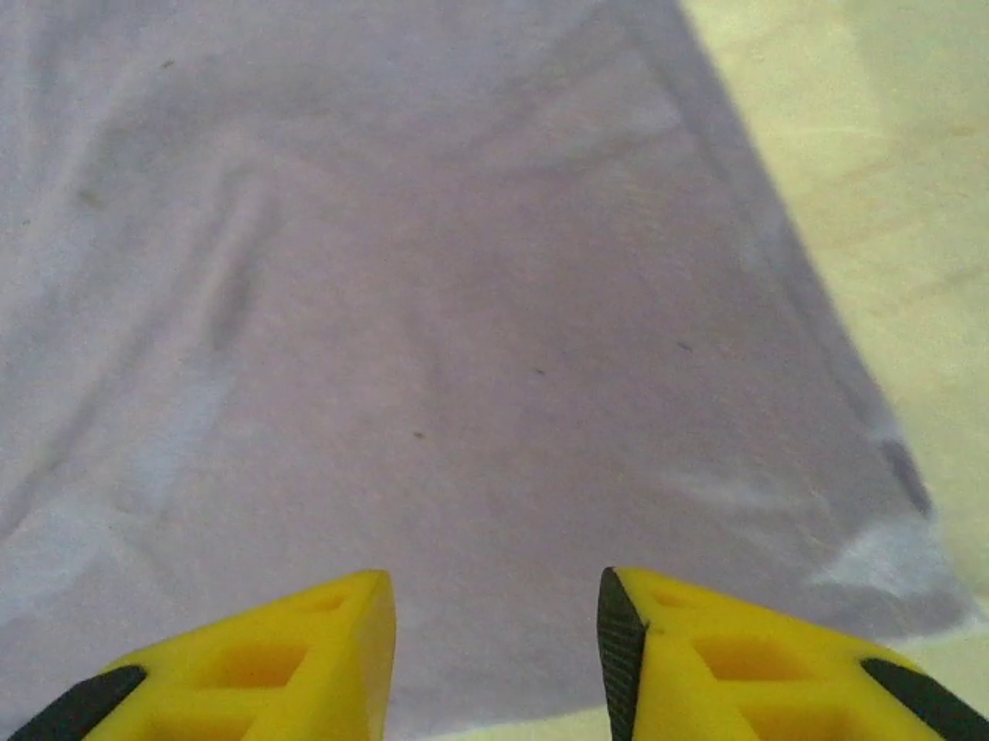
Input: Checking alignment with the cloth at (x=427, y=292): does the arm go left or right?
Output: left
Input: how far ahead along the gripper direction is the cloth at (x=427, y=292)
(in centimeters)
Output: roughly 6.9 cm
